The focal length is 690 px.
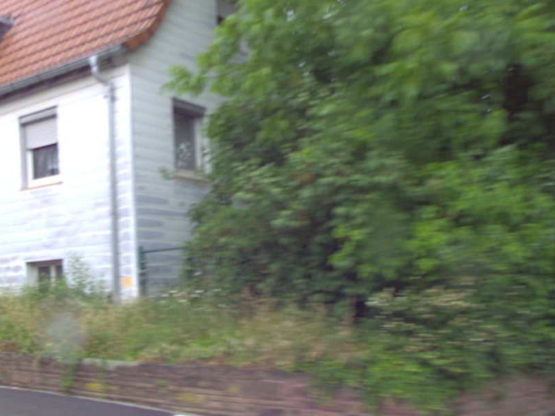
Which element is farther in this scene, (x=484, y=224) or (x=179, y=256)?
(x=179, y=256)

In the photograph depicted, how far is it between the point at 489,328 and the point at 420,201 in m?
1.36

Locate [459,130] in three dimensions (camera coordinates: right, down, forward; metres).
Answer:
(1.69, -0.70, 7.27)

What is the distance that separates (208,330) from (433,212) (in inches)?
111

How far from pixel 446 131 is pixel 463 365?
2210mm

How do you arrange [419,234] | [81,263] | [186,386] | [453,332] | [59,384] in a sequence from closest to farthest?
[453,332]
[419,234]
[186,386]
[59,384]
[81,263]

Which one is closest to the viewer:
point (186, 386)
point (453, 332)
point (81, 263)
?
point (453, 332)

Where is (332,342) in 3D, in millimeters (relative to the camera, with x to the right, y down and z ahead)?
(521, 1267, 6830)

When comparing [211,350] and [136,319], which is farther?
[136,319]

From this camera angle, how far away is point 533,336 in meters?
7.31

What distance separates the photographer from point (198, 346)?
25.0ft

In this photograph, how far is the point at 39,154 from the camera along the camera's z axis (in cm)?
1296

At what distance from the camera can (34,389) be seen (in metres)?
8.32

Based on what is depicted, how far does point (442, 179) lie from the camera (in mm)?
6779

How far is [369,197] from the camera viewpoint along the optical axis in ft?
22.3

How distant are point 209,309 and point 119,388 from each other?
1.76m

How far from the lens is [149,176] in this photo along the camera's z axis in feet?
35.3

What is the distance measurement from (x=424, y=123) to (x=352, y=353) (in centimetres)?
220

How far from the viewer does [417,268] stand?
6.79 metres

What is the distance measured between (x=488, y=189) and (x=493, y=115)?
3.98 ft

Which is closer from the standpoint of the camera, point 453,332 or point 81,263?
point 453,332

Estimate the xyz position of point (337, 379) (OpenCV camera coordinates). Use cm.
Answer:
(55, 154, 649)

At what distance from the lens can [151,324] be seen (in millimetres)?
8170
